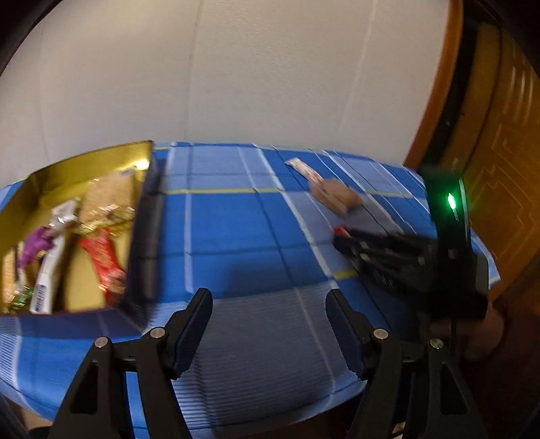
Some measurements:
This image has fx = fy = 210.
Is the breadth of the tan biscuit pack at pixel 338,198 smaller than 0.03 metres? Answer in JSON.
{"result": false}
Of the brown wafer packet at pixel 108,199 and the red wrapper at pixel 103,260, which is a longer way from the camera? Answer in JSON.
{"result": "brown wafer packet"}
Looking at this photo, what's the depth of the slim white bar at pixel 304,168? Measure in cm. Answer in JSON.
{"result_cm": 34.9}
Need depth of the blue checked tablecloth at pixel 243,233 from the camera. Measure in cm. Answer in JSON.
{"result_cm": 23.0}
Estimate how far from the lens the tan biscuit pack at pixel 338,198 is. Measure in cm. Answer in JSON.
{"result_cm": 27.8}
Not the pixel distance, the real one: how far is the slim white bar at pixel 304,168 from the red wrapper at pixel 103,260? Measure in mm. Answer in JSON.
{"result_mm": 325}
